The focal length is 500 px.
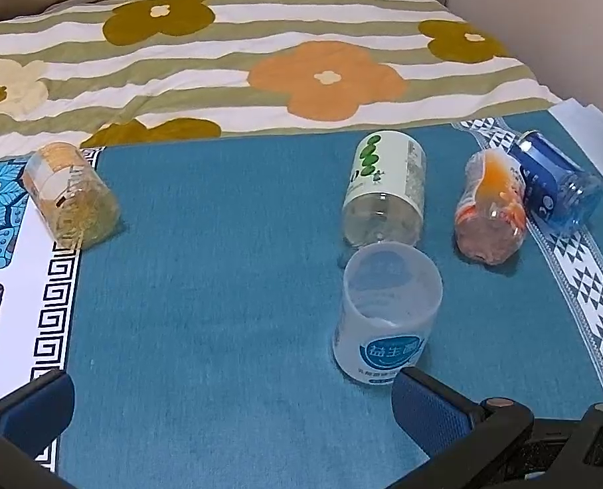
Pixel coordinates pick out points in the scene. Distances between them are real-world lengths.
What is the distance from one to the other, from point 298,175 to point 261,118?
399 millimetres

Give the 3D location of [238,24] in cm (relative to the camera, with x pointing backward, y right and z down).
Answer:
(-102.2, -12.9, -49.0)

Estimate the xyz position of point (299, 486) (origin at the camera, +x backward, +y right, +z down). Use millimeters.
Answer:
(-269, 2, 142)

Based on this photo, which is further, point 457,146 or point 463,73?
point 463,73

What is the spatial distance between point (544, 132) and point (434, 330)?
33.1 centimetres

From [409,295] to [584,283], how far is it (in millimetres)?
208

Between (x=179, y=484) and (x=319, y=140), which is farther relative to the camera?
(x=319, y=140)

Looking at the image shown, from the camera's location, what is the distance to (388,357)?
0.283 metres

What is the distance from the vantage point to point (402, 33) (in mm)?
1059

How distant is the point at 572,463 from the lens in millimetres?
72

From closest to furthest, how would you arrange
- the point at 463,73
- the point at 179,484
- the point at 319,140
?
the point at 179,484
the point at 319,140
the point at 463,73

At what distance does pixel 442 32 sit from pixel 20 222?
102.3 cm

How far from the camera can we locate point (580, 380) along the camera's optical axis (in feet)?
1.060

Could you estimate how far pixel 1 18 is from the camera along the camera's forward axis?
3.990 ft

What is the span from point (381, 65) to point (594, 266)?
67.4 cm

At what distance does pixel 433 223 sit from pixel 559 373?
165 millimetres

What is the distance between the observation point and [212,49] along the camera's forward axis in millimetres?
958

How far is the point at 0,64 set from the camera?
0.944 metres

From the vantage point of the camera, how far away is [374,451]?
0.940ft

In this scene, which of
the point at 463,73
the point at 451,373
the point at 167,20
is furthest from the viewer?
the point at 167,20

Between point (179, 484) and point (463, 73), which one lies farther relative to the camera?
point (463, 73)

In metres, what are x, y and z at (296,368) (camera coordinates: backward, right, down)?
(-0.323, -0.002, 0.082)

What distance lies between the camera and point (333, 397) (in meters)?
0.310
